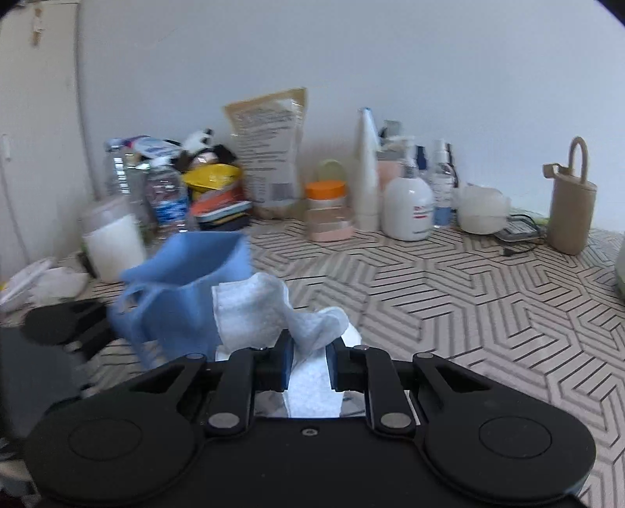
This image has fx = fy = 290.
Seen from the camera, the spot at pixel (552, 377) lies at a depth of 12.9 centimeters.
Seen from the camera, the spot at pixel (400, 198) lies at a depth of 31.1 centimeters.
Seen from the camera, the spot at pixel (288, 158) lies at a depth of 37.9 centimeters.
